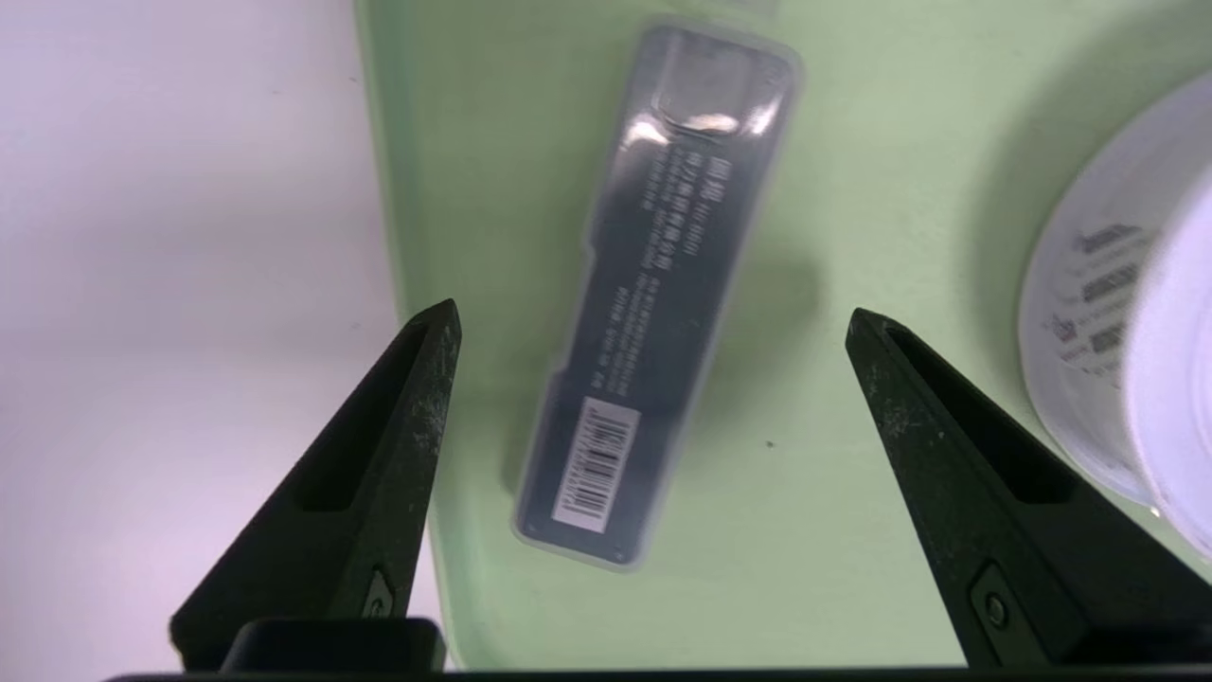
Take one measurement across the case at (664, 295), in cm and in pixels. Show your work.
Physical span ~ 3.2 cm
Edges: (587, 272), (719, 313)
Span in the image = sqrt((719 - 587)**2 + (313 - 272)**2) = 138 px
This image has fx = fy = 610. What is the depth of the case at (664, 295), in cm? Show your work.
Depth = focal length * physical span / span in the image = 610 * 3.2 / 138 = 14.1 cm
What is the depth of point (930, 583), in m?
0.158
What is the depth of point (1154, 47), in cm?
12.2
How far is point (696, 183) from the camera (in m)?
0.139
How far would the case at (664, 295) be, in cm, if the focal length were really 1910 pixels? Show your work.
Depth = focal length * physical span / span in the image = 1910 * 3.2 / 138 = 44.3 cm
